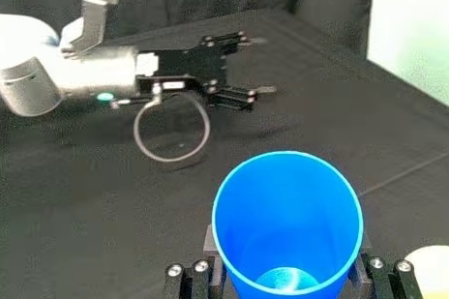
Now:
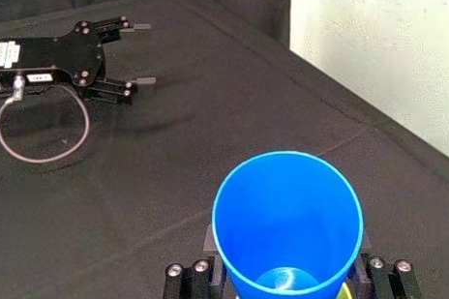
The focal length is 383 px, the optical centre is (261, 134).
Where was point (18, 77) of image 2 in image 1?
[156, 85]
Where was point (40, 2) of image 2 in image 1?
[142, 21]
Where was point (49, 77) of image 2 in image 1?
[181, 85]
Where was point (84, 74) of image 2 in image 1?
[213, 82]
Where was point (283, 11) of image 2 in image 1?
[361, 29]
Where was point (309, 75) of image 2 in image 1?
[401, 90]
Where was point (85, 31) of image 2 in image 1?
[210, 44]
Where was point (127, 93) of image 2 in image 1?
[250, 100]
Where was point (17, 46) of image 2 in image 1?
[156, 57]
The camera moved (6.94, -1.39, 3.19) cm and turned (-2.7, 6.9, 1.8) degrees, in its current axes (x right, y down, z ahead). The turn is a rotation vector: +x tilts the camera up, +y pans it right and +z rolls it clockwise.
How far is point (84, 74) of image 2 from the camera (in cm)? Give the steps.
Same point in image 1: (213, 82)
Lens distortion: small
Without the rotation = (213, 82) rotated by (2.7, -6.9, -1.8) degrees = (163, 64)
Disparity in x = 163 − 84 = 79 px
Pixels from centre = 163 − 261 = -98 px
Depth = (focal length × move right − pixels from centre × move ahead) ÷ disparity = (383 × 6.94 − (-98) × 3.19) ÷ 79 = (2658.02 − (-312.62)) ÷ 79 = 2970.64 ÷ 79 = 37.6 cm
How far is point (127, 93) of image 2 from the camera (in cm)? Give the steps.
Same point in image 1: (250, 100)
Lens distortion: small
Without the rotation = (250, 100) rotated by (2.7, -6.9, -1.8) degrees = (202, 82)
Disparity in x = 202 − 127 = 75 px
Pixels from centre = 202 − 261 = -59 px
Depth = (focal length × move right − pixels from centre × move ahead) ÷ disparity = (383 × 6.94 − (-59) × 3.19) ÷ 75 = (2658.02 − (-188.21)) ÷ 75 = 2846.23 ÷ 75 = 37.9 cm
